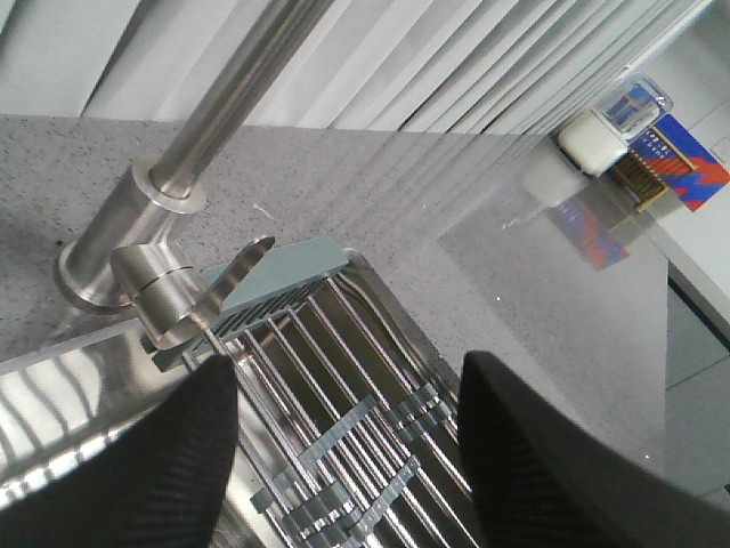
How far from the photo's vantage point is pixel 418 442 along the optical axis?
50.1cm

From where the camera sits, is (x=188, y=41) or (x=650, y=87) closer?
(x=188, y=41)

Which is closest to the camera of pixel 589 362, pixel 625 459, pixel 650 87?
pixel 625 459

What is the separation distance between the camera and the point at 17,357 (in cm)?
30.3

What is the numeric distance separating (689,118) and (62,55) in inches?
95.48

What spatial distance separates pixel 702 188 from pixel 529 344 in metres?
1.800

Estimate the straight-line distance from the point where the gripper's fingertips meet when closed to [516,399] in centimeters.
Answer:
3.8

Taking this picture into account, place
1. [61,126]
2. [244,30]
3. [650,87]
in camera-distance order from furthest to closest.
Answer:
[650,87] > [244,30] > [61,126]

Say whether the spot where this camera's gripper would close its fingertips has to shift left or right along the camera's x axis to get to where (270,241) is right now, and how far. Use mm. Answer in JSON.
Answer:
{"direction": "left", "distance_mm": 42}

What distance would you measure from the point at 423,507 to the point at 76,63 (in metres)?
0.443

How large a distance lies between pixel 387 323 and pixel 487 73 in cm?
59.0

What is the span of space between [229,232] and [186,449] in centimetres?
41.0

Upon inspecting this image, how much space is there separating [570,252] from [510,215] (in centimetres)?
19.4

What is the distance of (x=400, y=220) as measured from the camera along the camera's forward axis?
2.398 feet

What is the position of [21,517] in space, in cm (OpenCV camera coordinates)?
(-3.7, 3.0, 6.3)

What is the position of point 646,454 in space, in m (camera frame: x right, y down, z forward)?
(0.398, 0.274, 0.764)

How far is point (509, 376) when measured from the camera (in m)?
0.105

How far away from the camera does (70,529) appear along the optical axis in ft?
0.198

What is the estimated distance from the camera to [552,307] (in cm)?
89.0

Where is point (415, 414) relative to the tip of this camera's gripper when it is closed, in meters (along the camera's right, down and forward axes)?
(0.058, 0.116, 0.383)

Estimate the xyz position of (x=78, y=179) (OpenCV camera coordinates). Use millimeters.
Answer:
(-194, -51, 402)

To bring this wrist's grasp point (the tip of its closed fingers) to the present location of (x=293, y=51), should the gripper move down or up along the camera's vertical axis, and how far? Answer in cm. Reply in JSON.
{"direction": "up", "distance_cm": 12.8}

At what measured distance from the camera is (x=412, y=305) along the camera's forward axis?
61.3 centimetres

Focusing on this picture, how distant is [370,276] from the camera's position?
1.979ft

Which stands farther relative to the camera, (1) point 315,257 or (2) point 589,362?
(2) point 589,362

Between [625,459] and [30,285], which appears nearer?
[625,459]

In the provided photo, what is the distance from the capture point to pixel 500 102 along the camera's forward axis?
1170mm
